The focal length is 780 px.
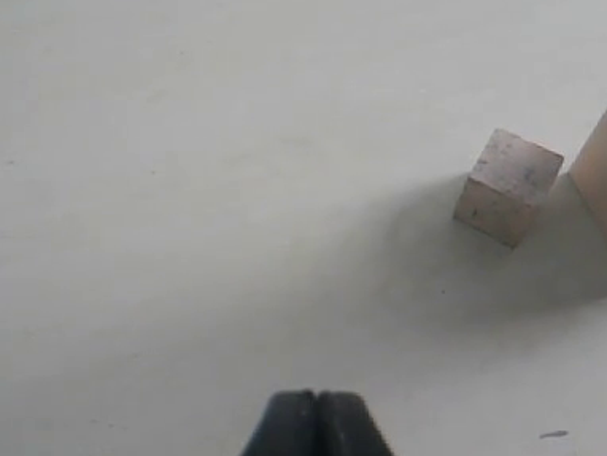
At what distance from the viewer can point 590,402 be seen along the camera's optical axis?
38.4 centimetres

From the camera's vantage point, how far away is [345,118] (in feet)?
1.529

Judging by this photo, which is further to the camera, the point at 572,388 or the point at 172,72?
the point at 172,72

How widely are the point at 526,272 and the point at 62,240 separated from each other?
248mm

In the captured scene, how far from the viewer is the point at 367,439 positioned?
0.099m

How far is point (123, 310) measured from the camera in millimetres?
397

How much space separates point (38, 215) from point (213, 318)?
112mm

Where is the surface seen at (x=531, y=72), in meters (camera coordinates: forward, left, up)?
(0.491, -0.143, 0.097)

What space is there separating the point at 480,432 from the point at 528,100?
21.2 centimetres

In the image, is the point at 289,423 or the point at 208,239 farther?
the point at 208,239

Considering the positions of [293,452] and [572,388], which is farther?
[572,388]

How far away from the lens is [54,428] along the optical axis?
1.199ft

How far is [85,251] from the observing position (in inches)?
16.23

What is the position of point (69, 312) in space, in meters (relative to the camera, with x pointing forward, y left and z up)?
(0.395, 0.118, -0.042)

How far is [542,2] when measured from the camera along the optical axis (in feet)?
1.712

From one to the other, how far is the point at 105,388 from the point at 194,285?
6.8cm

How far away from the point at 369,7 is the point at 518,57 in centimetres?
10.1

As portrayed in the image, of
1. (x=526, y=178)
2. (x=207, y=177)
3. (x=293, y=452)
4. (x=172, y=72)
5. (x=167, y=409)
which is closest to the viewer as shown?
(x=293, y=452)

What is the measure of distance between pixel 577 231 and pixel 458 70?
127mm

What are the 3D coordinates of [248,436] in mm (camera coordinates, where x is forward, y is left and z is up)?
(368, 26, -98)

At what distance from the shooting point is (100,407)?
37.1 centimetres

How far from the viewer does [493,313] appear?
406 millimetres

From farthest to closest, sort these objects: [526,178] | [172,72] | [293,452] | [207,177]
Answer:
1. [172,72]
2. [207,177]
3. [526,178]
4. [293,452]
